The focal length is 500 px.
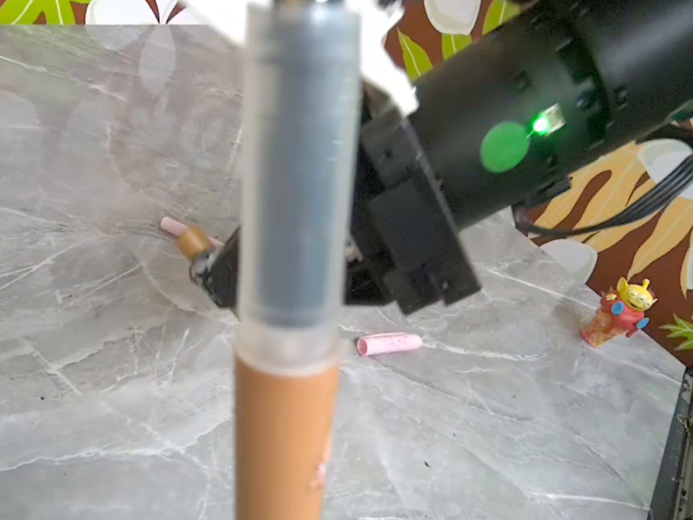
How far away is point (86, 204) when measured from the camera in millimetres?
365

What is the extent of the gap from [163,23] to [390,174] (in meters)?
0.62

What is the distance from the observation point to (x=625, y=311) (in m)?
0.52

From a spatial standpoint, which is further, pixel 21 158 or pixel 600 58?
pixel 21 158

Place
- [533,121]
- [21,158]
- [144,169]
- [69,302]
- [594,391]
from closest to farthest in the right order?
[533,121] → [69,302] → [21,158] → [144,169] → [594,391]

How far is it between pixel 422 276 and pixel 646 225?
0.58m

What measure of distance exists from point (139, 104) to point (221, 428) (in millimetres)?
347

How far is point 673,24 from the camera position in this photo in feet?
0.57

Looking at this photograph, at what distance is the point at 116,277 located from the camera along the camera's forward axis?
1.081ft

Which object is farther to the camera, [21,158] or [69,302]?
[21,158]

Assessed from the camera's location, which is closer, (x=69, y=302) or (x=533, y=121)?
(x=533, y=121)

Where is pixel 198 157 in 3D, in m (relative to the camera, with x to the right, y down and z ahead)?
(-0.145, -0.092, 0.475)

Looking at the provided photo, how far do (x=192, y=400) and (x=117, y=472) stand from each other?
0.06m

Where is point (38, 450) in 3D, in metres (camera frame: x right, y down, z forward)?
(-0.159, 0.091, 0.229)

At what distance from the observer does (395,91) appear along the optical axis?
0.596 ft

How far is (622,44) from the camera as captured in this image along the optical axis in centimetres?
17.4

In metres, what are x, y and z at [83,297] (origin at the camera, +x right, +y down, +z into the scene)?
(-0.174, 0.022, 0.305)

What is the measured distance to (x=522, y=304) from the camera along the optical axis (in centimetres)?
55.2

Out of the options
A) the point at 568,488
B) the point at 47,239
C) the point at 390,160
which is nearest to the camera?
the point at 390,160

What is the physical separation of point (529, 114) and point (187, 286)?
255 mm

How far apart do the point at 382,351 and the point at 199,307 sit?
14.5 centimetres

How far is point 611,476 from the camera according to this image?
42.5 centimetres

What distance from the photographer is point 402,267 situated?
0.571ft
